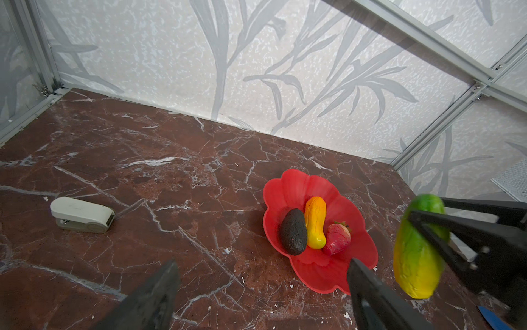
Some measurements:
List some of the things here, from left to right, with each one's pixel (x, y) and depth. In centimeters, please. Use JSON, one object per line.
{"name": "white stapler", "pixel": [71, 214], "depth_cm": 24.3}
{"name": "dark avocado", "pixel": [293, 235], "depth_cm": 32.9}
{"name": "yellow orange squash", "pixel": [315, 213], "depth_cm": 39.4}
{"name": "red flower-shaped bowl", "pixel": [322, 273], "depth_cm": 34.0}

